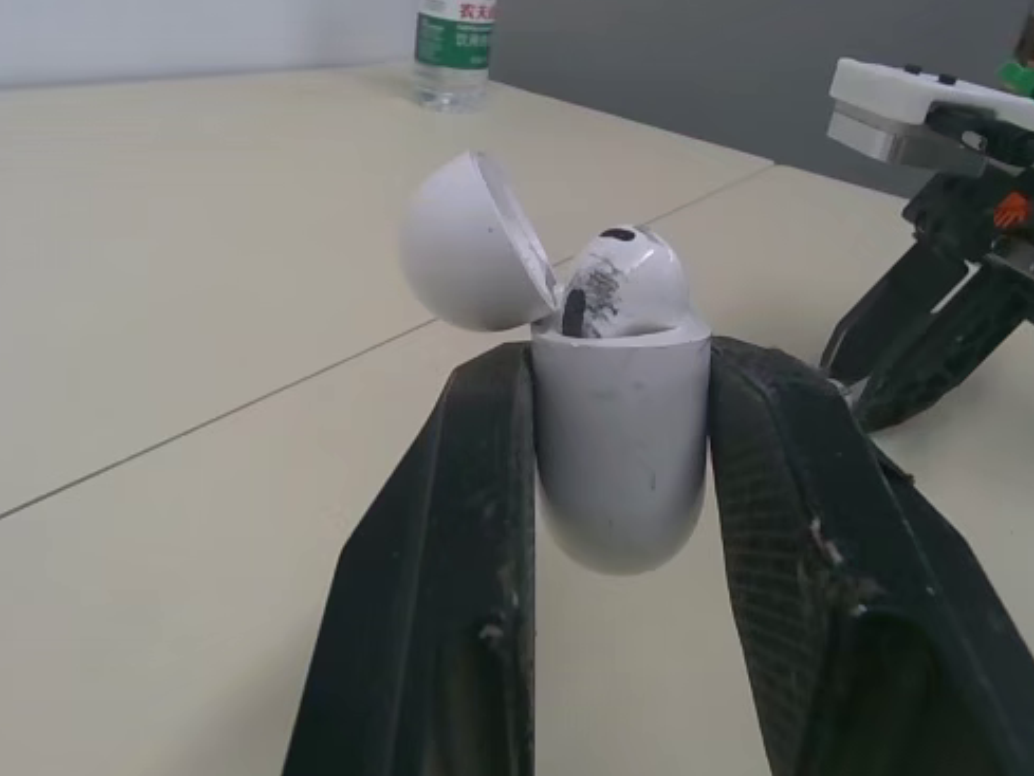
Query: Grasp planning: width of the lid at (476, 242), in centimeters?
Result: 1.5 cm
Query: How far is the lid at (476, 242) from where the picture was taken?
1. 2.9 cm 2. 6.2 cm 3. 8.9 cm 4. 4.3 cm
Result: 3. 8.9 cm
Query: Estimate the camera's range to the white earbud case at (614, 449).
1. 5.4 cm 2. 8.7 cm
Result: 2. 8.7 cm
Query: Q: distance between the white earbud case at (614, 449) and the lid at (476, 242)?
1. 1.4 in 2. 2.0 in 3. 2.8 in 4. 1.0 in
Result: 4. 1.0 in
